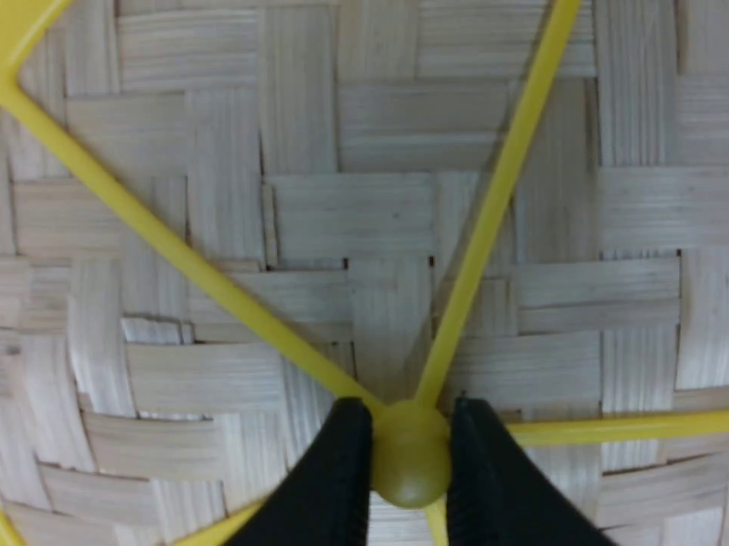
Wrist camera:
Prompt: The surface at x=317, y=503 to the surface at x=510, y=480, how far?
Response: About 2.5cm.

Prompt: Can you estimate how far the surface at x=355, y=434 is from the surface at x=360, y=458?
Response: About 0.5cm.

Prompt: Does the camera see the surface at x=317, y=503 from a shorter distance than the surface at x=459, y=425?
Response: Yes.

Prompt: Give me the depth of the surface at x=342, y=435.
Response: About 10.0cm.

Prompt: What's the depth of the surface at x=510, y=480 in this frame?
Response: About 8.7cm.

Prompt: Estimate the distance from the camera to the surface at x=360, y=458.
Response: About 9.6cm.

